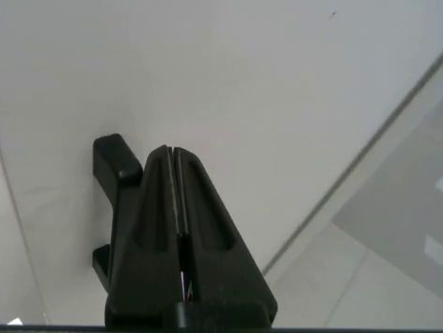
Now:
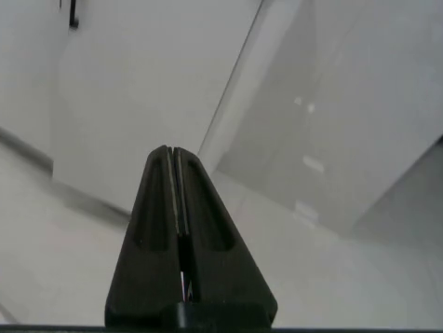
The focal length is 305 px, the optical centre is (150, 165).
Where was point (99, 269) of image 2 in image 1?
out of view
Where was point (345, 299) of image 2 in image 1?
out of view
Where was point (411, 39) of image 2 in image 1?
out of view
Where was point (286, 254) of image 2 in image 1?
out of view
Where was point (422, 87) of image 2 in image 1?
out of view
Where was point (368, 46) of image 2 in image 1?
out of view
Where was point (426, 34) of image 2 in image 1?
out of view
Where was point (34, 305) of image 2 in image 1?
out of view
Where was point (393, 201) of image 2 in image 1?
out of view
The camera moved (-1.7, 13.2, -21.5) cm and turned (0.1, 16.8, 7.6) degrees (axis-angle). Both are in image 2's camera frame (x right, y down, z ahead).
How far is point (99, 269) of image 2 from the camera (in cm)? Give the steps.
In image 1: out of view, so can't triangulate
Estimated depth: about 87.4 cm
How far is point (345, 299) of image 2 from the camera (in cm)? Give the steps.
In image 1: out of view, so can't triangulate
Estimated depth: about 98.4 cm
